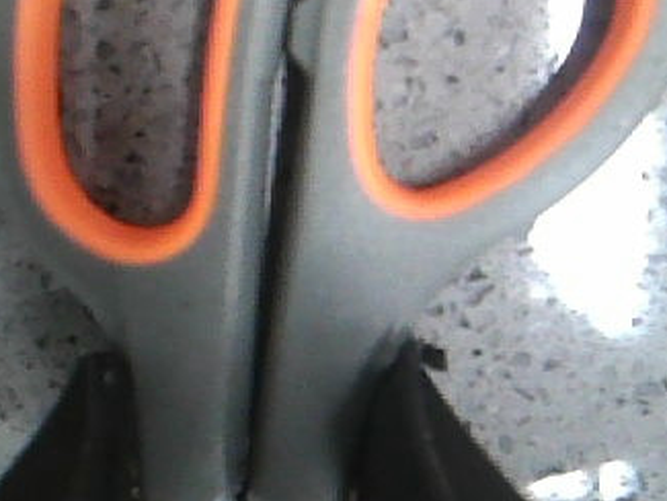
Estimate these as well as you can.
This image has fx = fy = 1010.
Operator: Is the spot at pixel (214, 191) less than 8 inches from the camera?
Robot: yes
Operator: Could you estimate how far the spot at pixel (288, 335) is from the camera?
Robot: 4.3 inches
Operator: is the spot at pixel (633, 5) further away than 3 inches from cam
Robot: yes
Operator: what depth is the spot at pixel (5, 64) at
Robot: 4.5 inches
